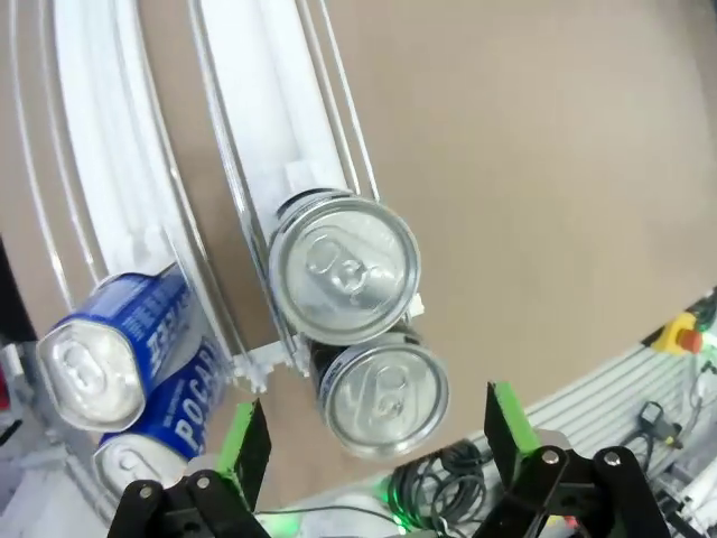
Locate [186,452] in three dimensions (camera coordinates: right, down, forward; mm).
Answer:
(-77, 79, 160)

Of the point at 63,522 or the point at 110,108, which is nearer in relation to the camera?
the point at 110,108

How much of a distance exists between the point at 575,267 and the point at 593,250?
27 mm

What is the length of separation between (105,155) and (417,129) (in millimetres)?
226

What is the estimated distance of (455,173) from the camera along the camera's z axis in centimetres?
30.1

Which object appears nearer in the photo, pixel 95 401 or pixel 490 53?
pixel 95 401

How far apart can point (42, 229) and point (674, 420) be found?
1.076m

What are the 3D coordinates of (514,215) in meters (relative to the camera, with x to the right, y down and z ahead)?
(0.129, -0.050, 0.319)

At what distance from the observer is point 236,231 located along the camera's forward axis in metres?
0.273

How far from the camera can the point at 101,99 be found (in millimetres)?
228

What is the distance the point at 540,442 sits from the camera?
96 mm

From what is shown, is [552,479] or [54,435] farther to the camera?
[54,435]

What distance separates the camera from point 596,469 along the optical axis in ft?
0.264

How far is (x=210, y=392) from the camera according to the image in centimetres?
22.9

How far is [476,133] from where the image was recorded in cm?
29.7

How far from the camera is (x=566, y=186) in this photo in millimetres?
324

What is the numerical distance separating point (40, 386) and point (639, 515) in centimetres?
156.0
